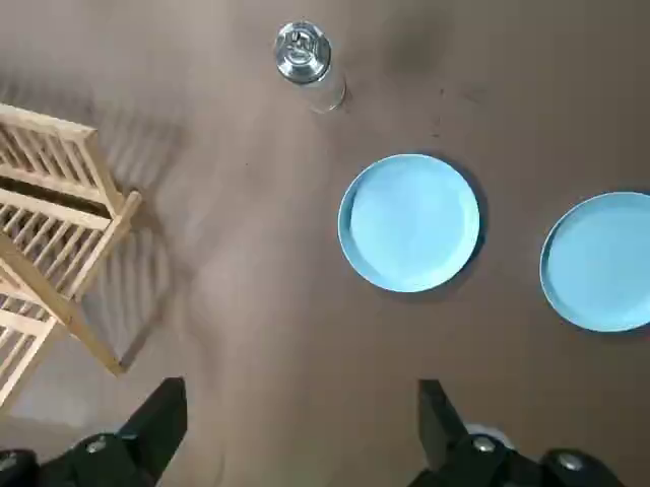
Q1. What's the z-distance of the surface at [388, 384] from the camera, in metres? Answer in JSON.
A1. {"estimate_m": 0.584}

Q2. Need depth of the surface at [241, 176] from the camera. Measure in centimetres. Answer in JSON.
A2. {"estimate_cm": 55.4}

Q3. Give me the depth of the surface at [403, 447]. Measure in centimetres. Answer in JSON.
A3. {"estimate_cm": 60.0}

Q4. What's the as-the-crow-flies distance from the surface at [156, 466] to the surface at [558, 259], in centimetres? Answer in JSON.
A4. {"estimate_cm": 55.4}

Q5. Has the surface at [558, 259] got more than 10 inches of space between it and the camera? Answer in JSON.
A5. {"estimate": true}

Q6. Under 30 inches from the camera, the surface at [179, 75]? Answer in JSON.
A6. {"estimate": true}

